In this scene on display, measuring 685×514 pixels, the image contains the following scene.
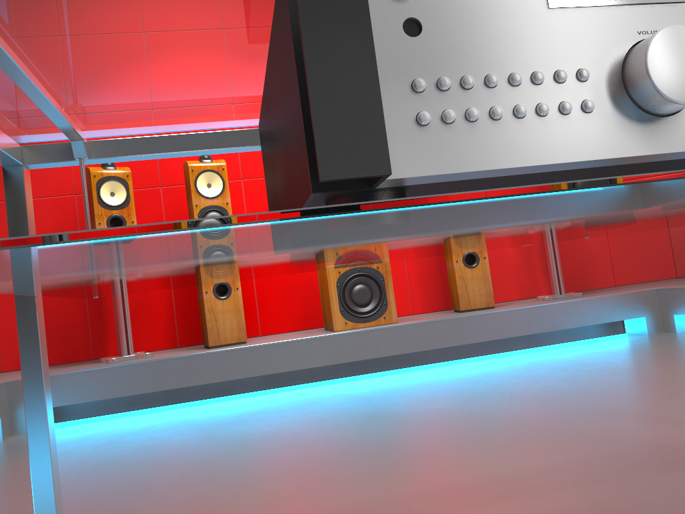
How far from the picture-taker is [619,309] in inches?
130

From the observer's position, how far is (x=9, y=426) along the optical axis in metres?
2.70

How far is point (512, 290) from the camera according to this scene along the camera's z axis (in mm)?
4046

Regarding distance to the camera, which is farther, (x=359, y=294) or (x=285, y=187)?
(x=359, y=294)

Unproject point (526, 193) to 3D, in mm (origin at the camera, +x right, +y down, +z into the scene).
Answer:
(92, -32, 297)

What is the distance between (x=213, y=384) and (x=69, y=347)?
3.44 ft

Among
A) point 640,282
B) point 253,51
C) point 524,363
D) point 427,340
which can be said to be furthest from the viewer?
point 640,282

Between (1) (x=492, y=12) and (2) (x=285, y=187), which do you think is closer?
(1) (x=492, y=12)

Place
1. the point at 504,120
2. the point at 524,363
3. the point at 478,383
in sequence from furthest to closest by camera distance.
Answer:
the point at 524,363, the point at 478,383, the point at 504,120

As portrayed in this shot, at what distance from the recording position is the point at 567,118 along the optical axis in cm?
34

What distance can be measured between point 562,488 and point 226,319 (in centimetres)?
224

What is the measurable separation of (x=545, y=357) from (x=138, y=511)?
2170mm

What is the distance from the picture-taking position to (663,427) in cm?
151

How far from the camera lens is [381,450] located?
5.37ft

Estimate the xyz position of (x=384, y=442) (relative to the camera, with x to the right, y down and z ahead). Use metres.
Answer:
(0.12, 0.54, 1.73)

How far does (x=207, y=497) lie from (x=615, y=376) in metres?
1.60

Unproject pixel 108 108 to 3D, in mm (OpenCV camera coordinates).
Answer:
(-269, -171, 681)

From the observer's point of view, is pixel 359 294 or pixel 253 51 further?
pixel 359 294

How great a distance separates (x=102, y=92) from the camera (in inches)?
24.9

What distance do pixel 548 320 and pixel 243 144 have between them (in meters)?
2.78

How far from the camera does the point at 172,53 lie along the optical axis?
1.84ft

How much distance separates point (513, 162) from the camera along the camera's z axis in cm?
33

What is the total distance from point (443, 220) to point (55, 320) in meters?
3.63
